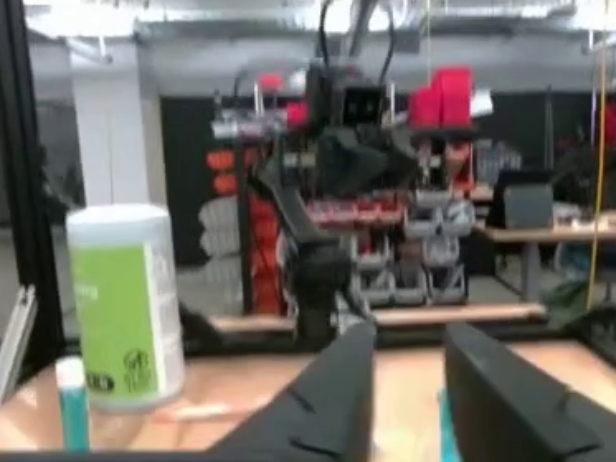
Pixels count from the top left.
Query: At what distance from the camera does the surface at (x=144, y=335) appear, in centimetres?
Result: 57.8 centimetres.
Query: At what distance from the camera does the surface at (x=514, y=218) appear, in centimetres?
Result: 212.8 centimetres.
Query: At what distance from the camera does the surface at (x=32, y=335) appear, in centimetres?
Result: 71.2 centimetres.
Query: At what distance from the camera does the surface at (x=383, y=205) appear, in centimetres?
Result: 231.6 centimetres.
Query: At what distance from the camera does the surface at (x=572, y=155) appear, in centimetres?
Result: 294.5 centimetres.
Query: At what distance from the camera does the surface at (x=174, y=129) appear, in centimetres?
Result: 498.7 centimetres.
